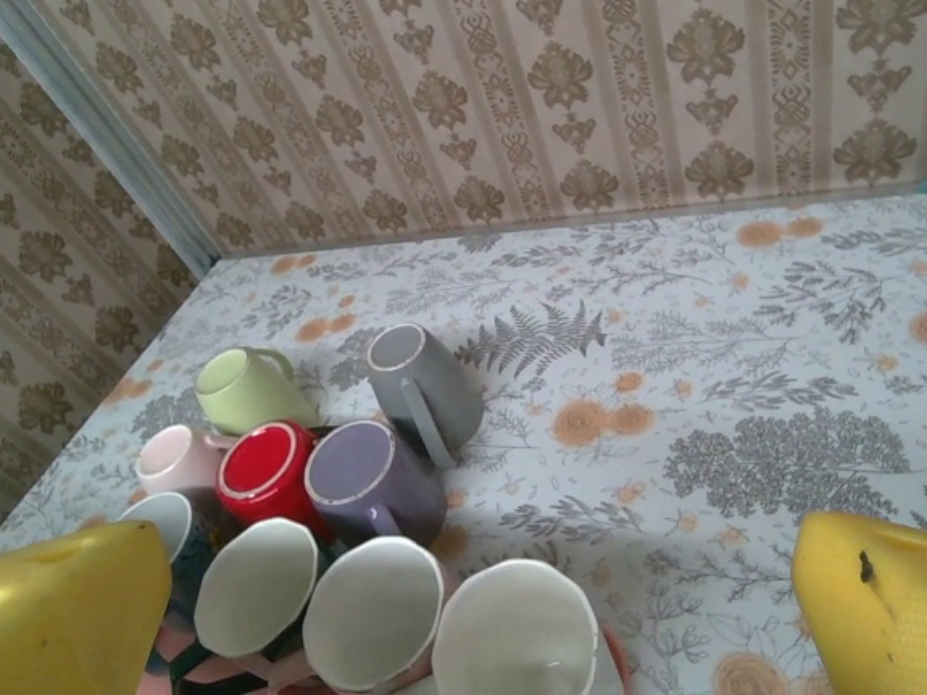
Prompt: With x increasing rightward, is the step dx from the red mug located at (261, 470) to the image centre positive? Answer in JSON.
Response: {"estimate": "yes"}

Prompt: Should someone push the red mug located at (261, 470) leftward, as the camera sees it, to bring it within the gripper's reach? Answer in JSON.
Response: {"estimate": "no"}

